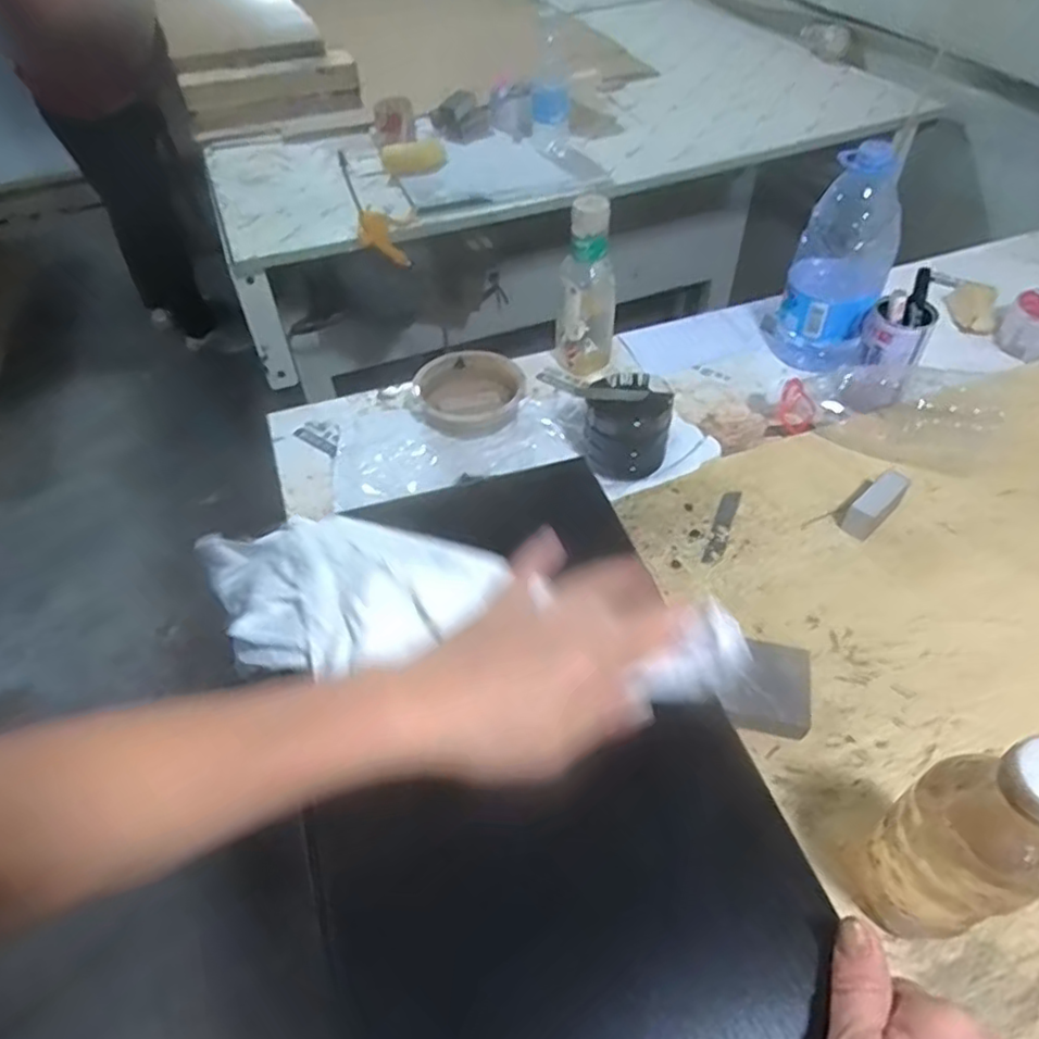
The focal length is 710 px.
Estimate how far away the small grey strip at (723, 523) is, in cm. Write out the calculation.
Endpoints: (733, 491), (710, 564)
True span ≈ 7.5 cm
Apparent span = √((733 - 710)² + (564 - 491)²) = 77 px
Distance from the camera = focal length · true span / apparent span = 710 · 7.5 / 77 = 69.2 cm
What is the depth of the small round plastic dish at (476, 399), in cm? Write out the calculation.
Endpoints: (411, 392), (526, 392)
True span ≈ 13.2 cm
Apparent span = 526 - 411 = 115 px
Distance from the camera = focal length · true span / apparent span = 710 · 13.2 / 115 = 81.5 cm
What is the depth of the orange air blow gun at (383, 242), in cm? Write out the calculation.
Endpoints: (357, 232), (410, 261)
True span ≈ 9.5 cm
Apparent span = √((410 - 357)² + (261 - 232)²) = 60 px
Distance from the camera = focal length · true span / apparent span = 710 · 9.5 / 60 = 112.4 cm
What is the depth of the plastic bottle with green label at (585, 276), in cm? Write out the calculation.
Endpoints: (596, 193), (580, 380)
True span ≈ 21.9 cm
Apparent span = √((596 - 580)² + (380 - 193)²) = 188 px
Distance from the camera = focal length · true span / apparent span = 710 · 21.9 / 188 = 82.7 cm
